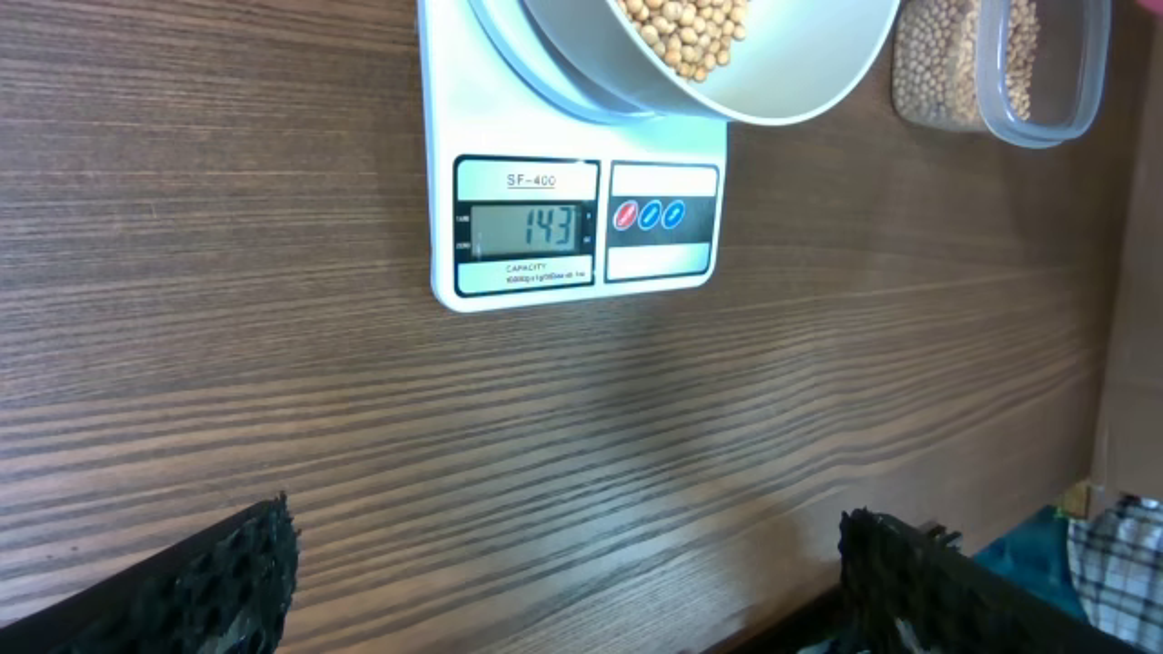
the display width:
19 millimeters
